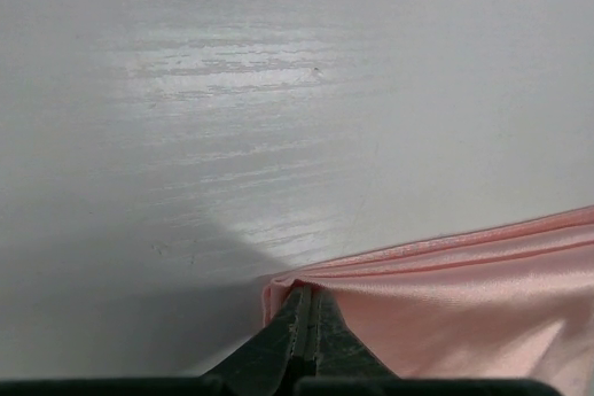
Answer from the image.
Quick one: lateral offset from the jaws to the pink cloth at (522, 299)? right 0.098 m
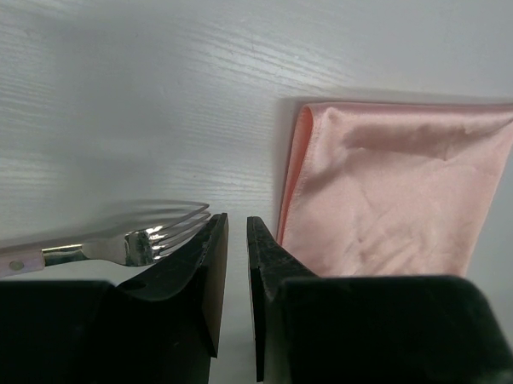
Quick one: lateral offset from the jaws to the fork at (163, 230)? left 0.049 m
